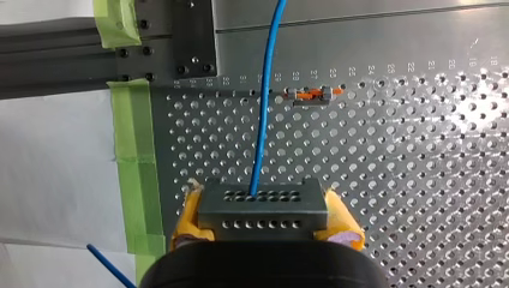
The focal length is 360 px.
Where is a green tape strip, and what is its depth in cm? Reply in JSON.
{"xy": [120, 39], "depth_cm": 42.6}
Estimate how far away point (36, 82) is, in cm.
45.9
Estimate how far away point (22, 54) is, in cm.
45.7
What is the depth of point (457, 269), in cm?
40.1
